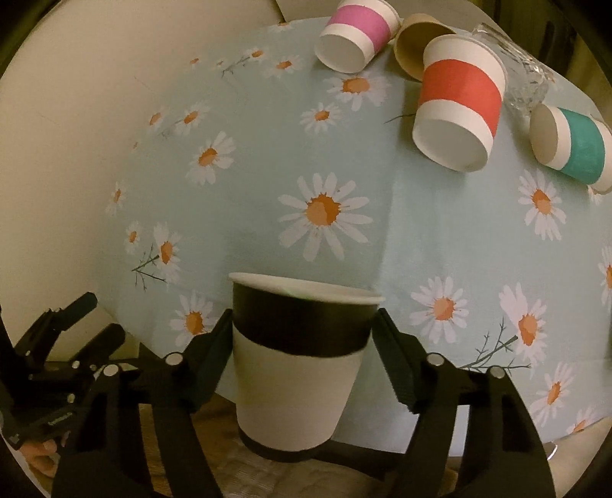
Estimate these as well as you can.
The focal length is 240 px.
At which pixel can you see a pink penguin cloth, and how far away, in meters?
I don't see any pink penguin cloth in this image.
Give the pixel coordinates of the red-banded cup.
x=459, y=100
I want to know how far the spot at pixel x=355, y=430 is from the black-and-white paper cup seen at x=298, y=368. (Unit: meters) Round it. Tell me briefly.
Close to 0.09 m.
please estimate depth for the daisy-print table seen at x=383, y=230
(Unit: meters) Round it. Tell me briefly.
It's about 0.14 m away.
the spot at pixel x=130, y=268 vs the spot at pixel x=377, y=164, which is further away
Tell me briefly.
Looks like the spot at pixel x=130, y=268.
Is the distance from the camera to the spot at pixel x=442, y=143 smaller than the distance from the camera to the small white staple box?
I don't see any small white staple box in this image.
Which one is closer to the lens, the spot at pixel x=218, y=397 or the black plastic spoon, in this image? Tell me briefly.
I can't see the black plastic spoon here.
